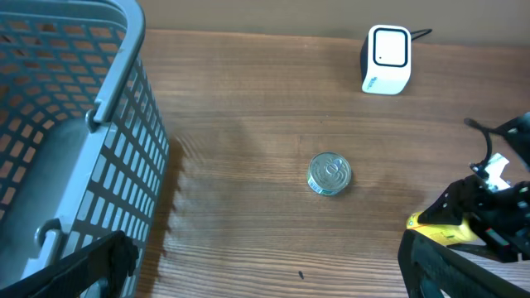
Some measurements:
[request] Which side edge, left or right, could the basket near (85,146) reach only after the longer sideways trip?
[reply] right
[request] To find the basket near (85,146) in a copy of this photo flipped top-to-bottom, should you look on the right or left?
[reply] left
